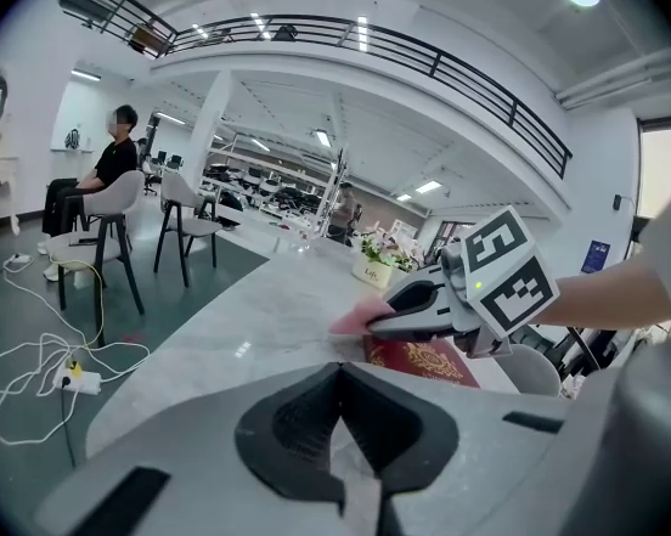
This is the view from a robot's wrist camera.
Which of the spot at [467, 379] and the spot at [480, 178] is at the greater distance from the camera?
A. the spot at [480, 178]
B. the spot at [467, 379]
A.
Which of the spot at [429, 130] and the spot at [440, 371] is at the greater distance from the camera?
A. the spot at [440, 371]
B. the spot at [429, 130]
B.
Which of the spot at [197, 323] and the spot at [379, 188] is at the greater distance from the camera?
A. the spot at [379, 188]
B. the spot at [197, 323]
A.
